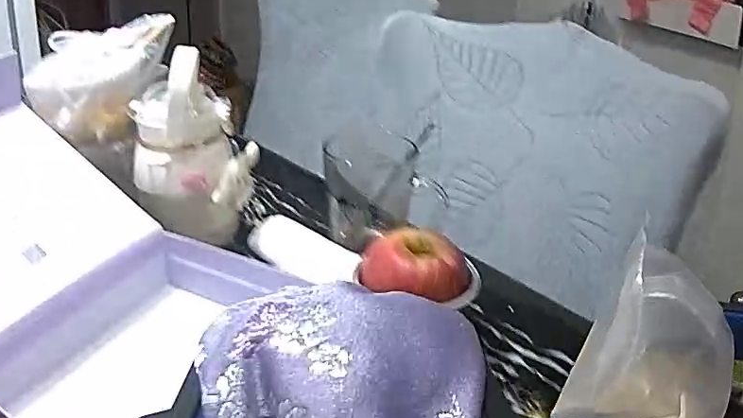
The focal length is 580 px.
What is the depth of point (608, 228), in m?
0.563
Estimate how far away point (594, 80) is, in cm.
59.4
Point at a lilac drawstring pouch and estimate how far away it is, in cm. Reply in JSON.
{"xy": [339, 395], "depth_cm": 9.1}
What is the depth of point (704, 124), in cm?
47.5
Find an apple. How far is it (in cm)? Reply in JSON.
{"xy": [408, 259], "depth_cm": 41.2}
